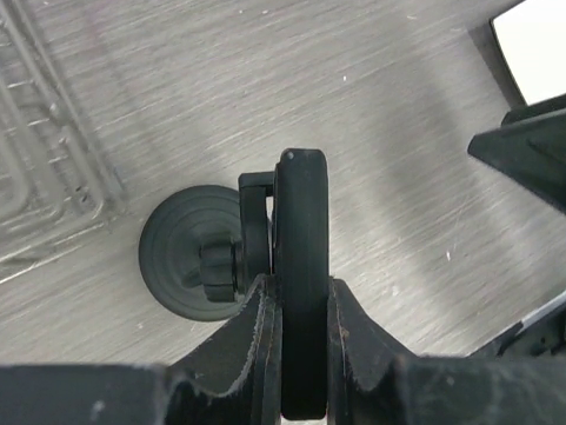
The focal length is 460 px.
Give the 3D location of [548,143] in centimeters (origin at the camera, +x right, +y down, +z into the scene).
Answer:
(14.5, -3.8, 24.3)

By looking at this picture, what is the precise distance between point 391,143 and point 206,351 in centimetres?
37.4

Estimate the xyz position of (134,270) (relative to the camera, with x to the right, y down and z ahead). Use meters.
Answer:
(-0.118, 0.046, 0.377)

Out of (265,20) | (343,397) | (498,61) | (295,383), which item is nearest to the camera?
(343,397)

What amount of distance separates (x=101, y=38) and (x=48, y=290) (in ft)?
0.67

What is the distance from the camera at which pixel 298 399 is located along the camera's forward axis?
11.9 cm

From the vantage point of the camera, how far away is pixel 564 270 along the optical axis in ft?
1.51

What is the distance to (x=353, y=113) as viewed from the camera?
42.5 cm

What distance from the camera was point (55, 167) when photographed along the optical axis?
37.2 cm

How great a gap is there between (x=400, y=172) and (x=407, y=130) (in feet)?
0.14

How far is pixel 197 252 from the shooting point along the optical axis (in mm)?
372

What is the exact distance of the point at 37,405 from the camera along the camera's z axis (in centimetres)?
3.3

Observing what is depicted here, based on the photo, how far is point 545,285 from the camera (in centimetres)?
45.4

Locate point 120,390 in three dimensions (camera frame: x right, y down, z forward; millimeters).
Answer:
(-12, 13, 33)

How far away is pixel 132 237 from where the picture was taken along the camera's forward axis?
0.38 meters

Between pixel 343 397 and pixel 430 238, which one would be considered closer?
pixel 343 397

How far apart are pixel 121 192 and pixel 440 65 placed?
31.8 cm

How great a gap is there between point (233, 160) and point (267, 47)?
0.347ft

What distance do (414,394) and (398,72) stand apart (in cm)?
44.0

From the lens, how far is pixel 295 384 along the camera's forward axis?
0.391 feet

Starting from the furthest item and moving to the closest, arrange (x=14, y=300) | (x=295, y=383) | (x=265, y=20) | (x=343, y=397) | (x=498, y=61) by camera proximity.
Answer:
(x=498, y=61), (x=265, y=20), (x=14, y=300), (x=295, y=383), (x=343, y=397)

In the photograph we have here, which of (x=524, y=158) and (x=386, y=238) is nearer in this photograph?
(x=524, y=158)

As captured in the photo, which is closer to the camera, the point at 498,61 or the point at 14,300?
the point at 14,300
